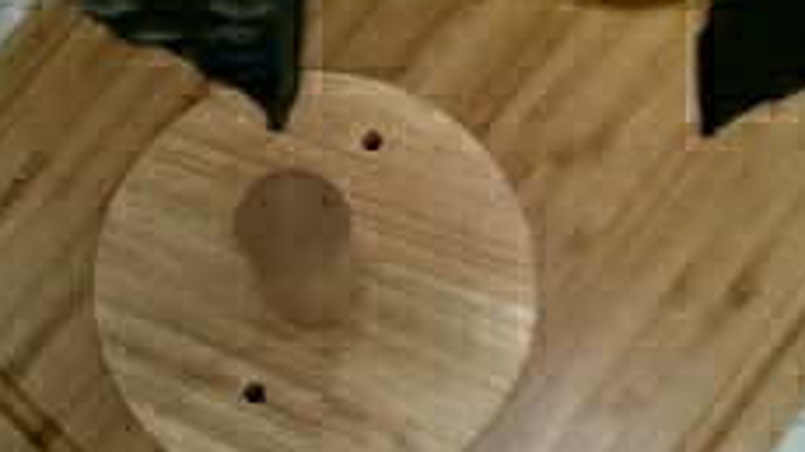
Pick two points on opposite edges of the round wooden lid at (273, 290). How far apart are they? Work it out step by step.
Physical span ≈ 13.9 cm
Edges: (96, 290), (533, 290)
Span in pixels = 533 − 96 = 437 px
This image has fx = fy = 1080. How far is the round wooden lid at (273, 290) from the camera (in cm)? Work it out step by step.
Depth = focal length × physical span / span in pixels = 1080 × 13.9 / 437 = 34.4 cm
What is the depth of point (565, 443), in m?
0.353
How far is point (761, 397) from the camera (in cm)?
35.2
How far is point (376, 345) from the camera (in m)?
0.338
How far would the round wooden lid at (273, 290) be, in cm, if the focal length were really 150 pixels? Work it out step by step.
Depth = focal length × physical span / span in pixels = 150 × 13.9 / 437 = 4.8 cm
